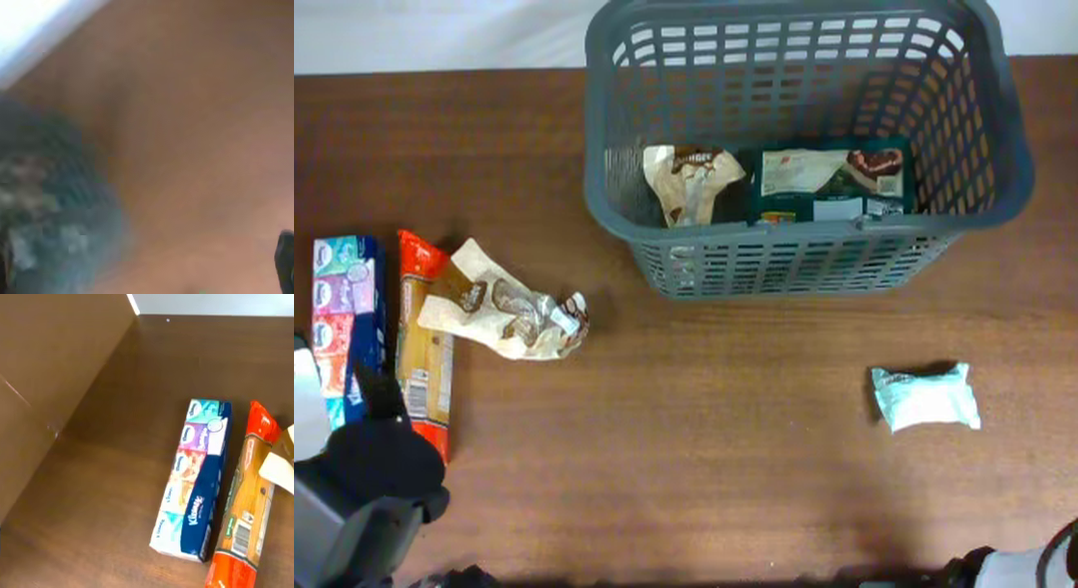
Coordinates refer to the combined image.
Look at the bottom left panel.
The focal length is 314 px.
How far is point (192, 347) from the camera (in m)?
0.752
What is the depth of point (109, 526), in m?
0.538
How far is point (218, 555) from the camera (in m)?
0.400
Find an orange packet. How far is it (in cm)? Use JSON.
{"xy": [246, 497], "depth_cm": 44.4}
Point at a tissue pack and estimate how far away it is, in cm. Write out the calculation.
Position in the image: (195, 477)
Endpoints: (176, 556), (209, 400)
Span in pixels = sqrt((209 - 176)^2 + (556 - 400)^2) = 159 px
True span: about 26.6 cm
Distance = focal length * true span / span in pixels = 314 * 26.6 / 159 = 52.5 cm
